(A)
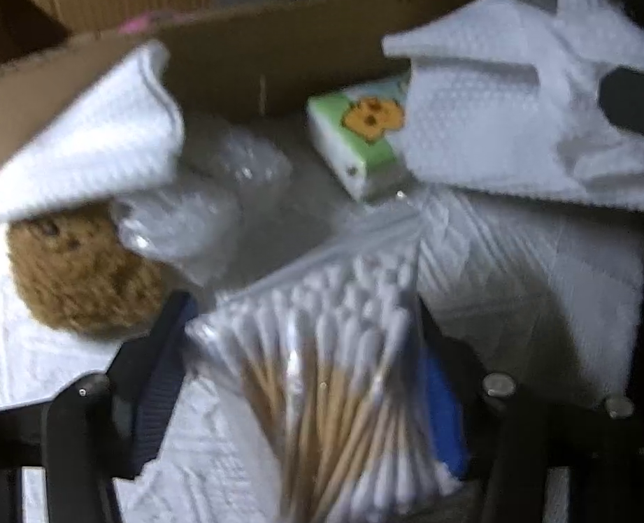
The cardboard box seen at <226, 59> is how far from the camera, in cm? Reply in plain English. Looking through the camera, the cardboard box seen at <226, 59> is about 15.2 cm away.
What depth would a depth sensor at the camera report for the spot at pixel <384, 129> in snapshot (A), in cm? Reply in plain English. The spot at pixel <384, 129> in snapshot (A) lies at roughly 17.3 cm from the camera.
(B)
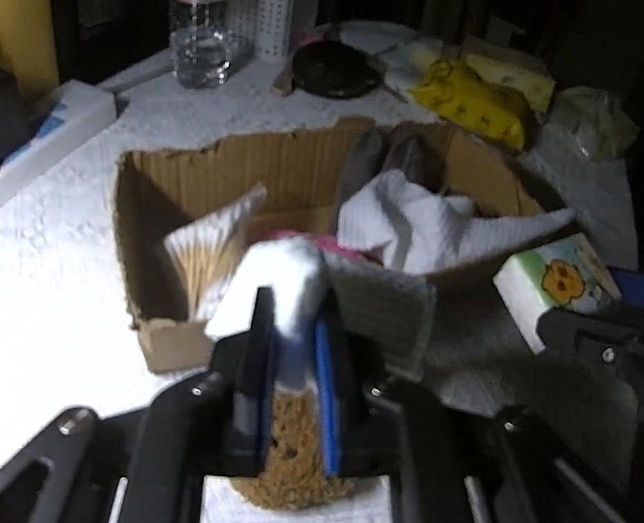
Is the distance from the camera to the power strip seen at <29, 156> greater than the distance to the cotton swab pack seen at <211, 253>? yes
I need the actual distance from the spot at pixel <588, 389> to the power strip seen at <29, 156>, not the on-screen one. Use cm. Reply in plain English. The power strip seen at <29, 156> lies at a distance from the spot at pixel <588, 389> of about 46.8 cm.
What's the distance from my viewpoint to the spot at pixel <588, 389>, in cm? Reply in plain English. The z-distance from the camera to the spot at pixel <588, 389> is 26.1 cm.
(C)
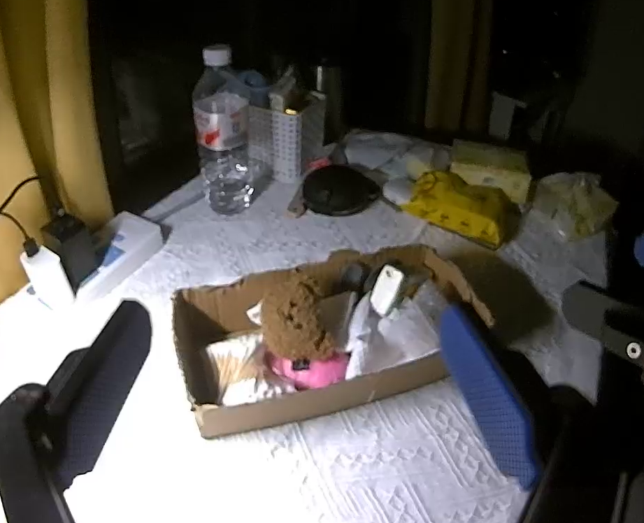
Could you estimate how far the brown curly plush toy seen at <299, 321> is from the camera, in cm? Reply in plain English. The distance between the lens and the brown curly plush toy seen at <299, 321> is 34.9 cm.
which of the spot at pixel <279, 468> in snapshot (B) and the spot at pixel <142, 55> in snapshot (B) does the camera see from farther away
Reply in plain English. Of the spot at pixel <279, 468> in snapshot (B) and the spot at pixel <142, 55> in snapshot (B), the one with the larger depth is the spot at pixel <142, 55> in snapshot (B).
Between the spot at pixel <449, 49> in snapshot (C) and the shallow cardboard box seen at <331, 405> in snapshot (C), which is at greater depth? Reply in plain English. When the spot at pixel <449, 49> in snapshot (C) and the shallow cardboard box seen at <331, 405> in snapshot (C) are compared by camera distance, the farther is the spot at pixel <449, 49> in snapshot (C).
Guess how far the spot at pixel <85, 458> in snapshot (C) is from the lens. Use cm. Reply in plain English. The spot at pixel <85, 458> in snapshot (C) sits 7.6 cm from the camera.
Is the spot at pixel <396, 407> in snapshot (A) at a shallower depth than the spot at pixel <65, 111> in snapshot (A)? yes
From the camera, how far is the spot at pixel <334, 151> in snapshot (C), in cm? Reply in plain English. The spot at pixel <334, 151> in snapshot (C) is at a depth of 63.7 cm.
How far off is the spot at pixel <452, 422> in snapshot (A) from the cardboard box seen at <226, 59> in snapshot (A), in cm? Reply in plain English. Between the cardboard box seen at <226, 59> in snapshot (A) and the spot at pixel <452, 422> in snapshot (A), the distance is 14.8 cm.
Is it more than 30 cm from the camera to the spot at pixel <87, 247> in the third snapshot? yes
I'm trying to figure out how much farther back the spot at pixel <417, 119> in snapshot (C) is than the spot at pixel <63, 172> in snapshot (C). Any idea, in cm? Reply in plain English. The additional distance from the camera to the spot at pixel <417, 119> in snapshot (C), beyond the spot at pixel <63, 172> in snapshot (C), is 60.5 cm.
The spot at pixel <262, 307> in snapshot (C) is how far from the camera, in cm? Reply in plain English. From the lens, the spot at pixel <262, 307> in snapshot (C) is about 35.9 cm away.
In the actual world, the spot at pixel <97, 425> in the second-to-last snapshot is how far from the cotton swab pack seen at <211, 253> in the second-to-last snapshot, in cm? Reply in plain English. Between the spot at pixel <97, 425> in the second-to-last snapshot and the cotton swab pack seen at <211, 253> in the second-to-last snapshot, the distance is 16.7 cm.
